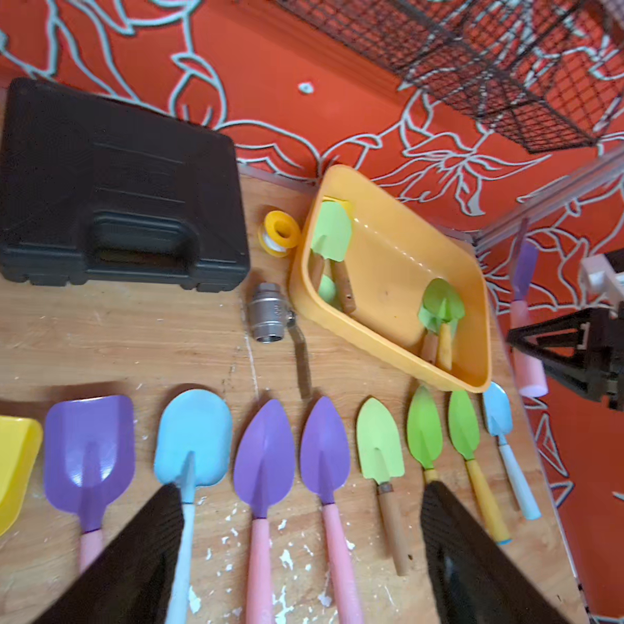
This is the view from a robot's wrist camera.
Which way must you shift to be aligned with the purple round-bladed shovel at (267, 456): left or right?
left
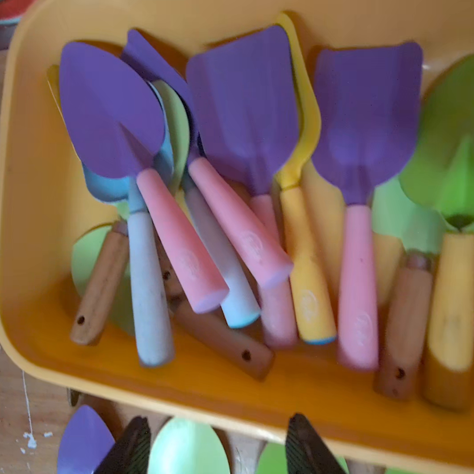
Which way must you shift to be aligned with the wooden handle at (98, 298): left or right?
left
